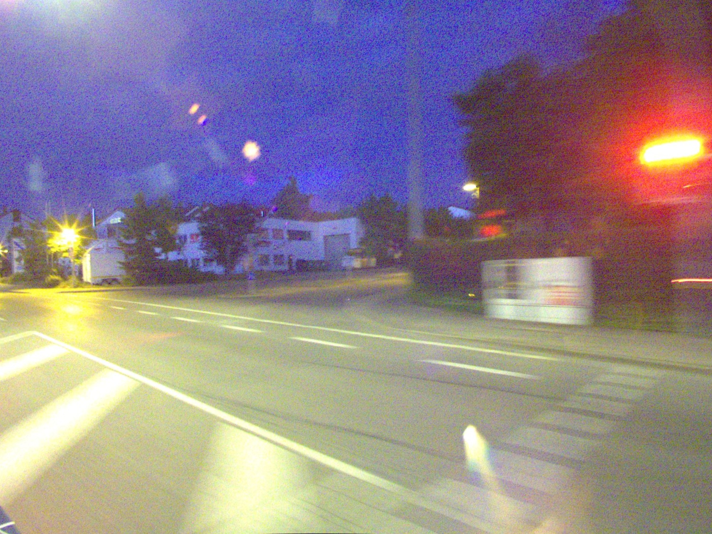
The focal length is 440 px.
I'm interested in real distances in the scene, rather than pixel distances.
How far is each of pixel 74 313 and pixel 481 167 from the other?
18.0m

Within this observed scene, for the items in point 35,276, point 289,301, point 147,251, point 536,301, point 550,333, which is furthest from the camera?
point 35,276

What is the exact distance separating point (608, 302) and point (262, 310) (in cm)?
1066

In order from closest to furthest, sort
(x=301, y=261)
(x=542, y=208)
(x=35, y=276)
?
(x=542, y=208), (x=35, y=276), (x=301, y=261)

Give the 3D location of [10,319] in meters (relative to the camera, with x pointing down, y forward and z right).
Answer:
(1.71, 13.92, -11.47)

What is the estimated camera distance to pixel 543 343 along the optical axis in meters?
8.21

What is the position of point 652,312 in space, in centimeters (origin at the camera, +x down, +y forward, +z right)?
(88, 927, 582)

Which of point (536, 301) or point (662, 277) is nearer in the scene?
point (662, 277)

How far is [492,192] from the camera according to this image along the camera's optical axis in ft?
69.6

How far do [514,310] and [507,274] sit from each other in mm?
856

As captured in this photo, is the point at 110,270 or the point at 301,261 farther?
the point at 301,261

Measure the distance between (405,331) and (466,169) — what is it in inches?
488

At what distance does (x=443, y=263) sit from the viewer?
45.1 ft

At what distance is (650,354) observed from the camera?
7.08 metres

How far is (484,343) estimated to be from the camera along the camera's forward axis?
29.0ft

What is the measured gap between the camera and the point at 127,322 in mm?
12910

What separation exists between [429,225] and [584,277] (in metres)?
64.5

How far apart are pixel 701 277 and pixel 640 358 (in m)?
2.50

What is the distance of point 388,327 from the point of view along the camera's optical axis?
36.8 feet

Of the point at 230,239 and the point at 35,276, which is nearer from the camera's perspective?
the point at 230,239

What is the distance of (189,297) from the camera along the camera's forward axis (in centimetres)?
2381

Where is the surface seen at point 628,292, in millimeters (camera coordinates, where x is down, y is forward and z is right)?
(516, 9661, 5608)

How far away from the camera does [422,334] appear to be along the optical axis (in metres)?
10.1
